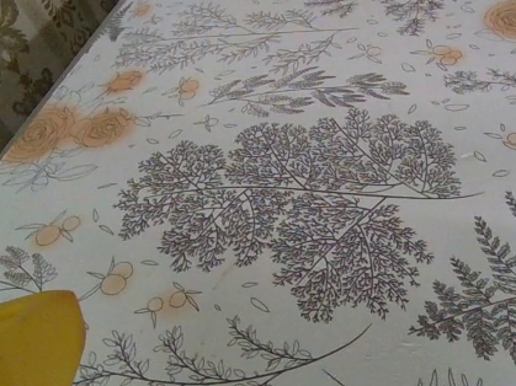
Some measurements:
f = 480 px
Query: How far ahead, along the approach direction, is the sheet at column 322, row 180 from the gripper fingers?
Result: ~117 mm.
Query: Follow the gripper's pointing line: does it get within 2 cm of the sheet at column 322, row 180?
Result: Nope.
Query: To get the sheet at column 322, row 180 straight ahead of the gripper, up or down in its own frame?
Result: Down.
